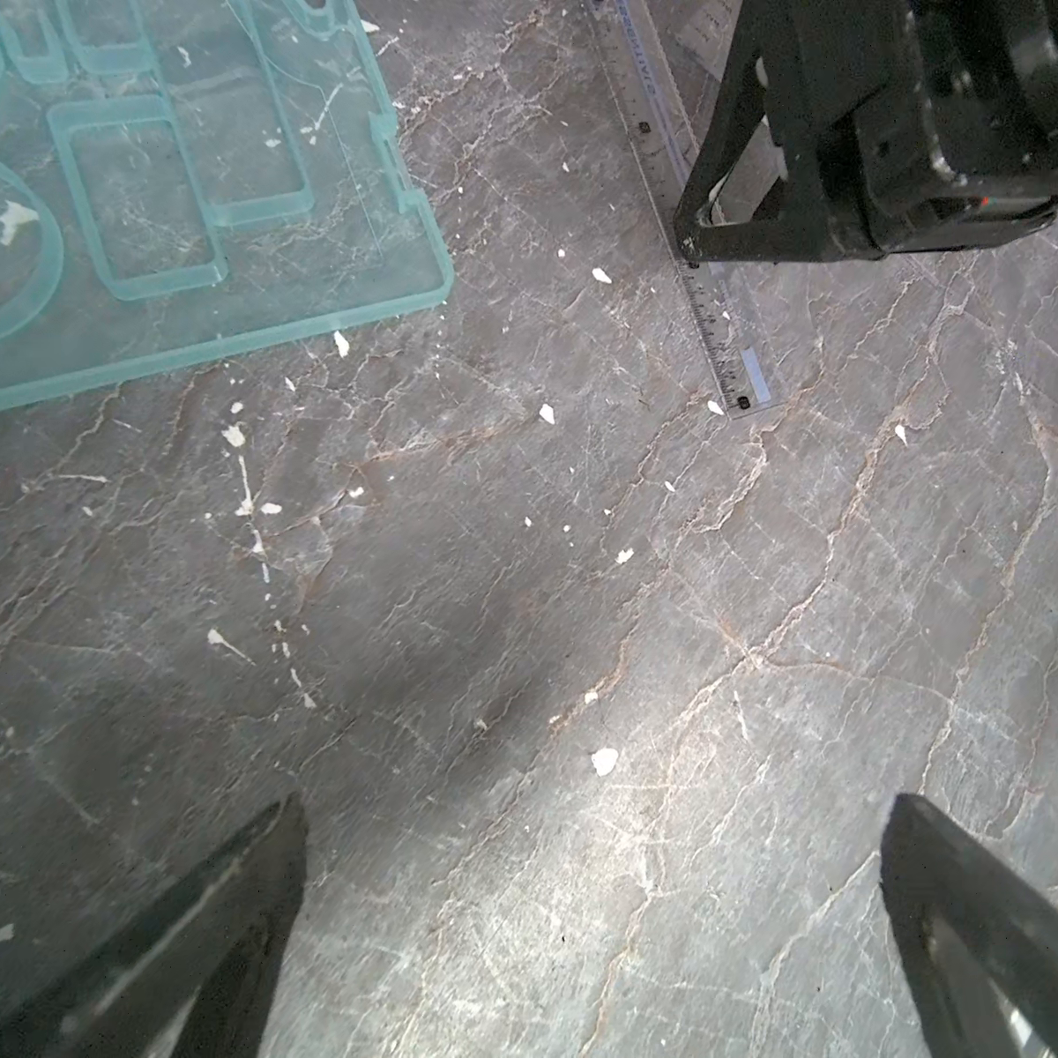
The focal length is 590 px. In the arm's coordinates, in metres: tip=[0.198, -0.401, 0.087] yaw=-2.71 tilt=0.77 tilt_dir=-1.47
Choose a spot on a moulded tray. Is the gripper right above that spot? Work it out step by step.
Moulded tray: at (70, 196)
Spot straight below the gripper: (516, 771)
Offset right in the picture ~ -0.123 m
Offset up in the picture ~ 0.138 m
Picture right, in the arm's axes = (cos(yaw), sin(yaw)) = (cos(-2.71), sin(-2.71)) = (-0.908, -0.418)
Picture up, in the arm's axes = (-sin(yaw), cos(yaw)) = (0.418, -0.908)
Move = offset right * picture right + offset up * picture up = -0.123 * (-0.908, -0.418) + 0.138 * (0.418, -0.908) = (0.169, -0.074) m
Target = tip + move = (0.198, -0.401) + (0.169, -0.074) = (0.367, -0.475) m
Length of the move = sqrt(0.169**2 + (-0.074)**2) = 0.184 m
Lined up (within 0.02 m)? 0.184 >= 0.02, so no
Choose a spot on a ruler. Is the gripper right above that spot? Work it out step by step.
Ruler: at (646, 93)
Spot straight below the gripper: (516, 771)
Offset right in the picture ~ 0.041 m
Offset up in the picture ~ 0.218 m
Picture right, in the arm's axes = (cos(yaw), sin(yaw)) = (cos(-2.71), sin(-2.71)) = (-0.908, -0.418)
Picture up, in the arm's axes = (-sin(yaw), cos(yaw)) = (0.418, -0.908)
Move = offset right * picture right + offset up * picture up = 0.041 * (-0.908, -0.418) + 0.218 * (0.418, -0.908) = (0.054, -0.215) m
Target = tip + move = (0.198, -0.401) + (0.054, -0.215) = (0.252, -0.616) m
Length of the move = sqrt(0.054**2 + (-0.215)**2) = 0.222 m
Lined up (within 0.02 m)? 0.222 >= 0.02, so no
